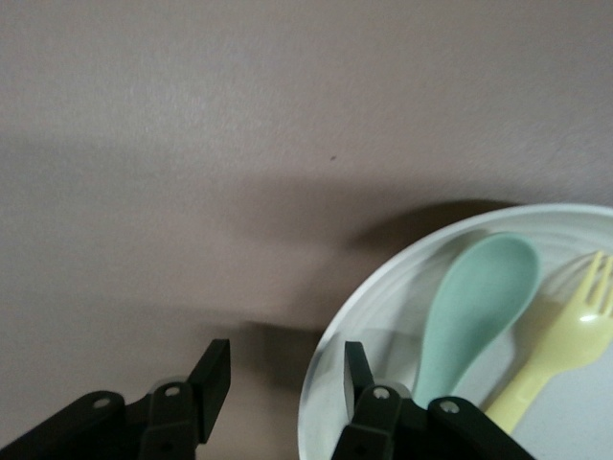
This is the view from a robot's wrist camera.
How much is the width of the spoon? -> Around 0.032 m.
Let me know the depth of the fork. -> Around 0.158 m.
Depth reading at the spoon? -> Around 0.159 m.
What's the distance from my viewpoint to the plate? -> Around 0.179 m.
